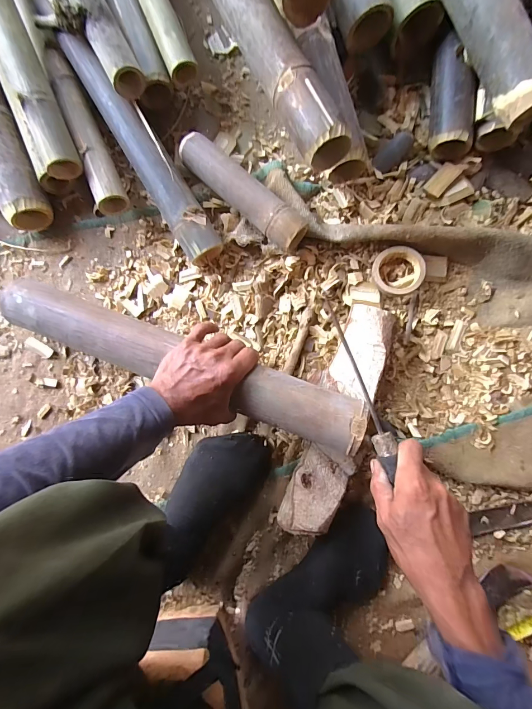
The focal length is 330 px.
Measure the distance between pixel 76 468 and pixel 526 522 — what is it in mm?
606

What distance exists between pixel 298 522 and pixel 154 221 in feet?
1.656

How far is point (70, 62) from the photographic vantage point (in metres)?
0.503

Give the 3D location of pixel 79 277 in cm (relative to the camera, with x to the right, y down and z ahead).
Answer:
(-30.7, -12.7, 54.7)

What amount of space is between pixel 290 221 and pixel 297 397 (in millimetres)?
245

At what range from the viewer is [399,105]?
52.3 centimetres

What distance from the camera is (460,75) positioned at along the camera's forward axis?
18.52 inches

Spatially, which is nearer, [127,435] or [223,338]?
[127,435]

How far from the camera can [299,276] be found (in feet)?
1.708

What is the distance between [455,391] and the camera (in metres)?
0.511

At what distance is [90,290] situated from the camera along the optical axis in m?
0.547

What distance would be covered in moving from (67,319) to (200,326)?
0.625 feet

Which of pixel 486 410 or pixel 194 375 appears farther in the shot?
pixel 486 410

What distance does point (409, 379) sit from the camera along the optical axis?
516 mm

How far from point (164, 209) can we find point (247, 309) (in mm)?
191

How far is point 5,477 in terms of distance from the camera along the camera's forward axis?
0.867 feet

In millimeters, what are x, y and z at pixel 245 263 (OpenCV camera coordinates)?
(-33, -145, 533)

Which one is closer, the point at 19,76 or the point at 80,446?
the point at 80,446

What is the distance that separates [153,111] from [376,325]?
479 mm

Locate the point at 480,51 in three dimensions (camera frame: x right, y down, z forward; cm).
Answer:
(26.9, -38.0, 41.8)

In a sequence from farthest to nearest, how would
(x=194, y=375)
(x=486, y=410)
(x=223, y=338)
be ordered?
(x=486, y=410), (x=223, y=338), (x=194, y=375)

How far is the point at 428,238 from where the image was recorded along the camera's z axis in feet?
1.571

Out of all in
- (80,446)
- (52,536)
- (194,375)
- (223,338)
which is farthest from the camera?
(223,338)
